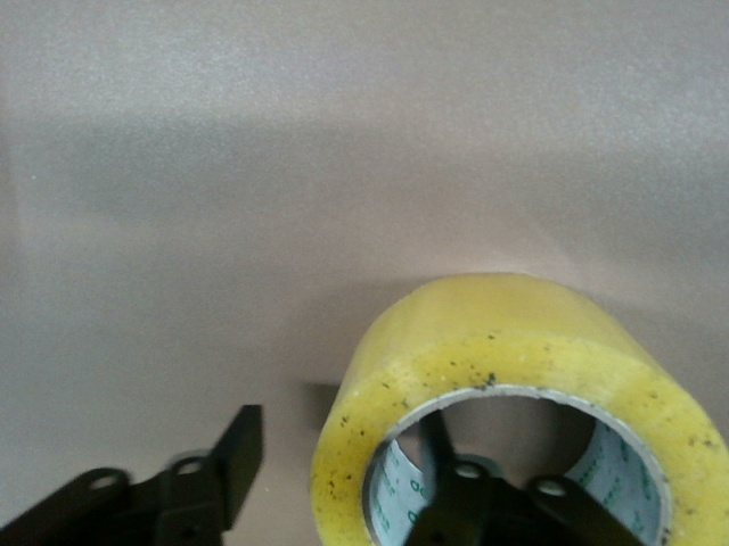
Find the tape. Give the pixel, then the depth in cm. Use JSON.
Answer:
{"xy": [513, 341], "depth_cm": 10.4}

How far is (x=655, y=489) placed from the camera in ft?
0.372

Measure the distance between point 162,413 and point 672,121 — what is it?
212mm

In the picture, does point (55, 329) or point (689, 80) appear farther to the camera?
point (55, 329)

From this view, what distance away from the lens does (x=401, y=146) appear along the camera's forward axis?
0.459 feet

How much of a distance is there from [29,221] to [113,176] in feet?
0.142

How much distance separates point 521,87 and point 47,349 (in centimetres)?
21.0

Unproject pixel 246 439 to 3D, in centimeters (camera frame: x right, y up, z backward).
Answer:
(-3.8, -5.1, -13.9)

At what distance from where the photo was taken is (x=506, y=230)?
0.467 ft

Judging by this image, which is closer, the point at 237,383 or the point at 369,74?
the point at 369,74

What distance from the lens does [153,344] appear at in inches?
6.97

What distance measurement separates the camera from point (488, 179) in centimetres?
13.9

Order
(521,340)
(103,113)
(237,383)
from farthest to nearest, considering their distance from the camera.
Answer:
(237,383)
(103,113)
(521,340)

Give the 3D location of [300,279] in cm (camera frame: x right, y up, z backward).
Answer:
(-2.4, 0.0, -15.9)

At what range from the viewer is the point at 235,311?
0.547 feet

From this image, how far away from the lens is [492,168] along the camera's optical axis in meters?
0.138

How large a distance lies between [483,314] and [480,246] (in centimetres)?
3.6

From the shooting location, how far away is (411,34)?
0.427 ft
